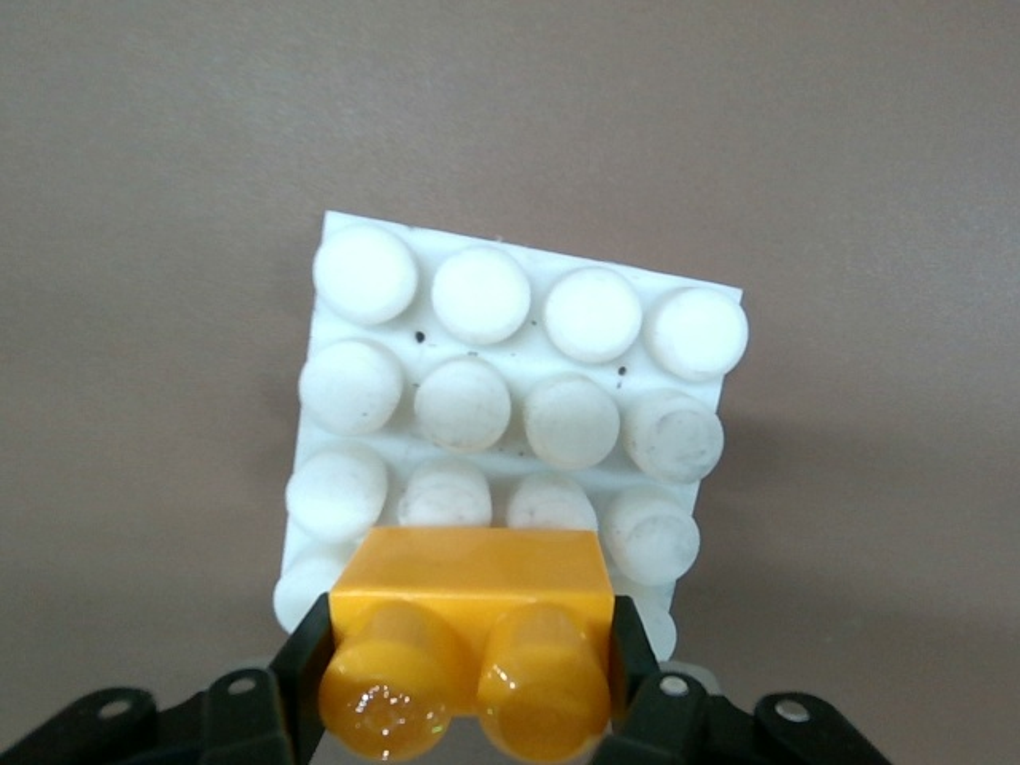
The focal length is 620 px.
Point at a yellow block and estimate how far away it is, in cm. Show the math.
Location: (483, 622)
Edges: (337, 642), (608, 645)
Apparent size = √((608 − 337)² + (645 − 642)²) = 271 px
True size ≈ 5.8 cm
Depth = focal length × true size / apparent size = 620 × 5.8 / 271 = 13.3 cm
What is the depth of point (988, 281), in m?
0.202
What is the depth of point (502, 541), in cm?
15.8
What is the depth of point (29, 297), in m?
0.182
